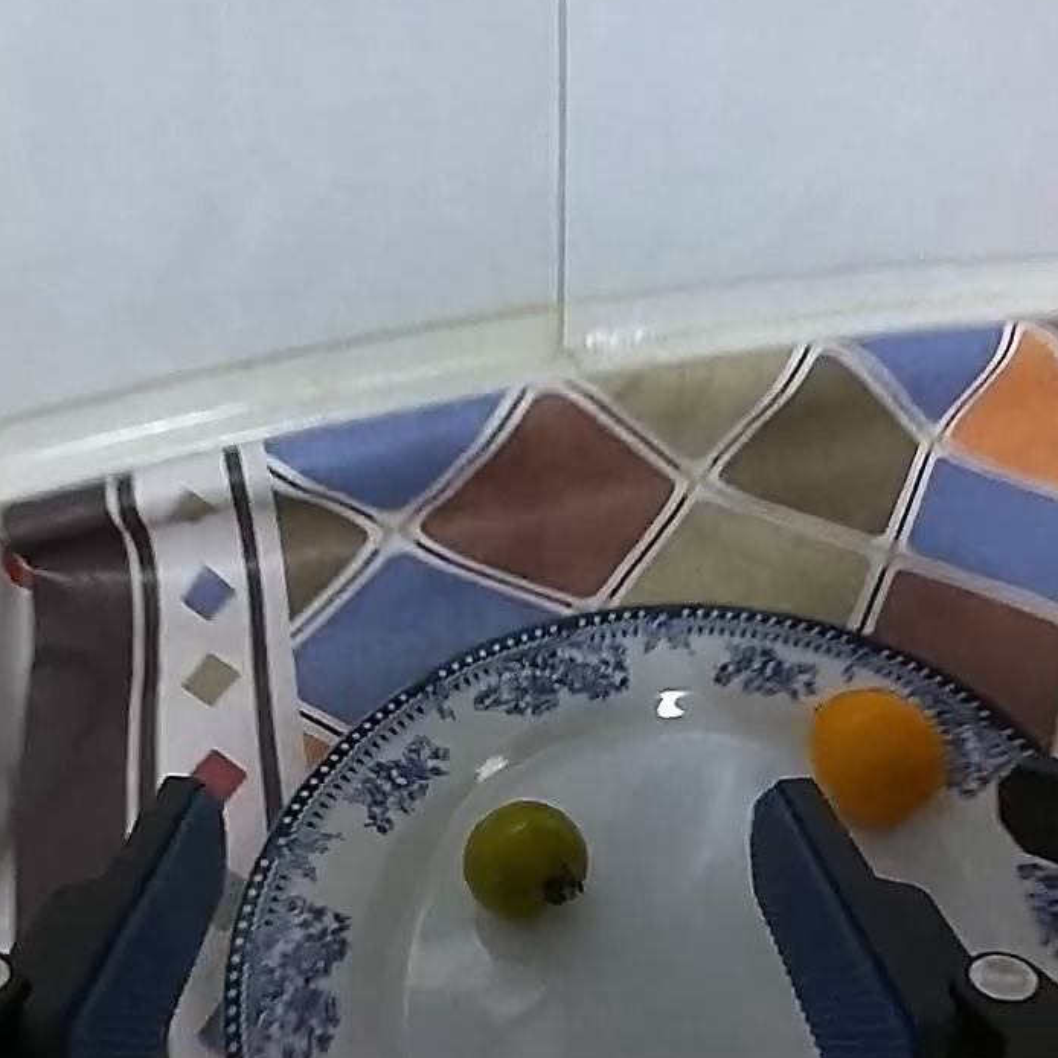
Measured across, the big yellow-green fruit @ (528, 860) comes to 0.027 m.
